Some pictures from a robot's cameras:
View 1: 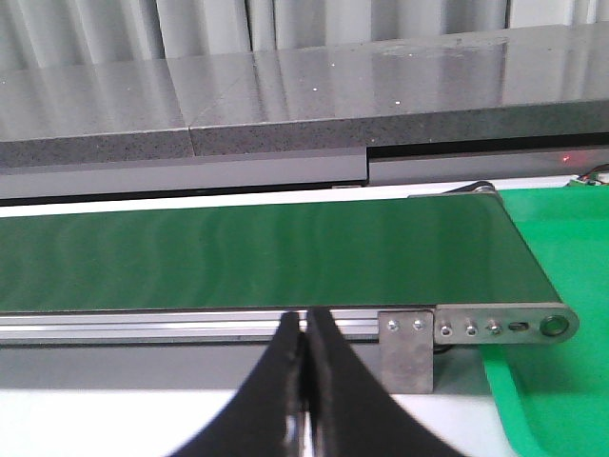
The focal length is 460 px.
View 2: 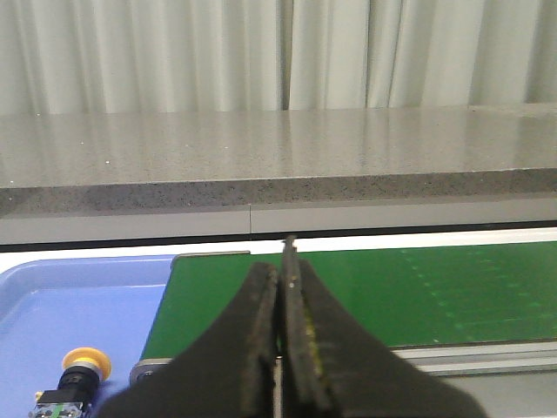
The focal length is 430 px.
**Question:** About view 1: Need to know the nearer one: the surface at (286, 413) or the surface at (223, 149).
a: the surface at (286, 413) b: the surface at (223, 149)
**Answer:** a

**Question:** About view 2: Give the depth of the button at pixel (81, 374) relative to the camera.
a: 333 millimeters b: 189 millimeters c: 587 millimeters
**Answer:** a

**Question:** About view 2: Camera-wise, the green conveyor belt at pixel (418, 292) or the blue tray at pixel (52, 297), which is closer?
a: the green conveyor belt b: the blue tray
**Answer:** a

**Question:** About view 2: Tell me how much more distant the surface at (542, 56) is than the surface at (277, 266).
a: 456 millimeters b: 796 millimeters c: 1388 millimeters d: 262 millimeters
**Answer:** b

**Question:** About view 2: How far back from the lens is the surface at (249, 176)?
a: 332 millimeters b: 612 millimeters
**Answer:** b

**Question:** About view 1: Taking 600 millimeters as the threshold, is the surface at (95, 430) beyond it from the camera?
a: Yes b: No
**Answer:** b

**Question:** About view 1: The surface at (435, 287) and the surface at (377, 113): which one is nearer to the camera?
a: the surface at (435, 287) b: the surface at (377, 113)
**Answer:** a

